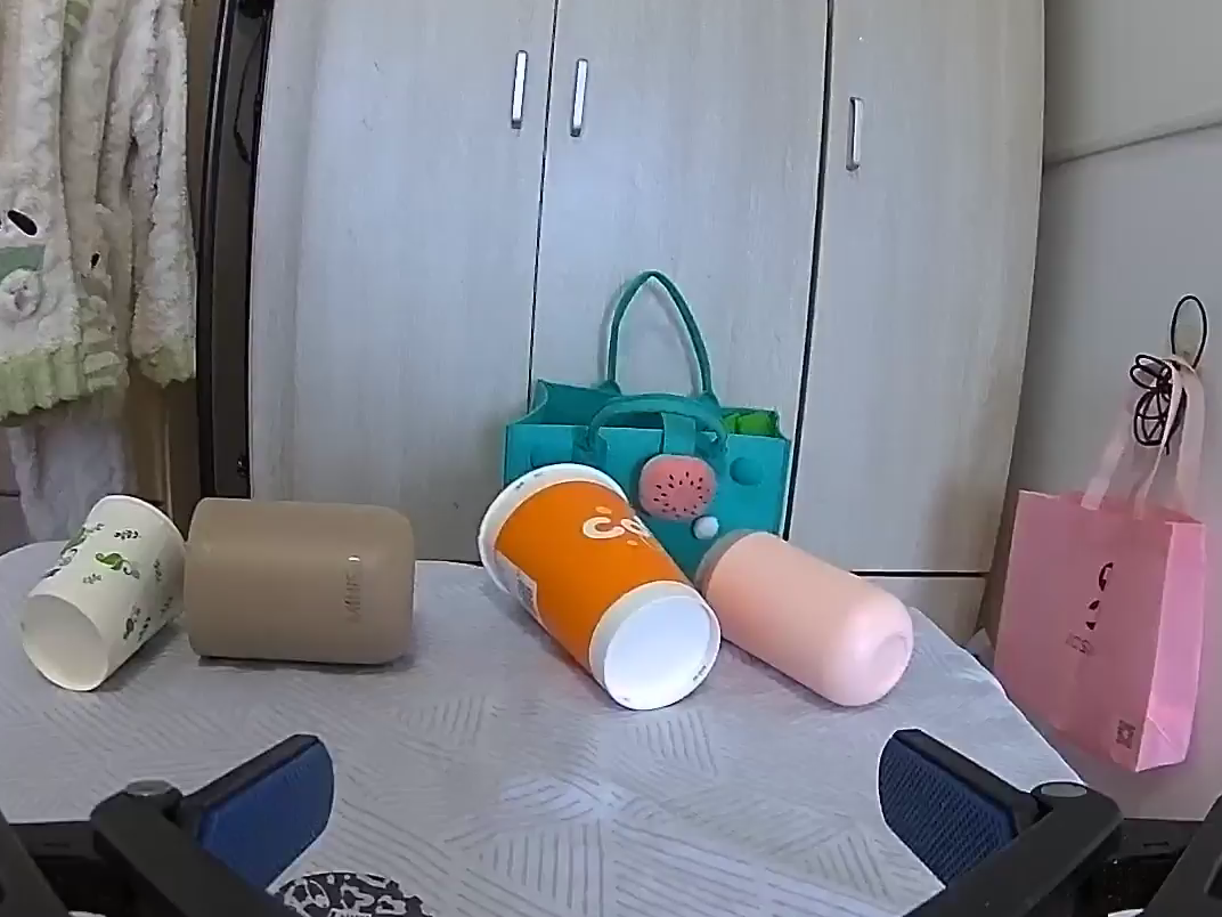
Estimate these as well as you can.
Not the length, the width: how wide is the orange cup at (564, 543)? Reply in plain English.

Probably around 6.9cm.

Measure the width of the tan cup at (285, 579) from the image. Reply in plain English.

7.2cm, roughly.

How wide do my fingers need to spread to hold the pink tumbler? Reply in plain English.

About 5.7cm.

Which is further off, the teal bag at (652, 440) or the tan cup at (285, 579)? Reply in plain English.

The more distant is the teal bag.

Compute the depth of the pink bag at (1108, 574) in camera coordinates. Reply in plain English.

Depth: 81.7cm.

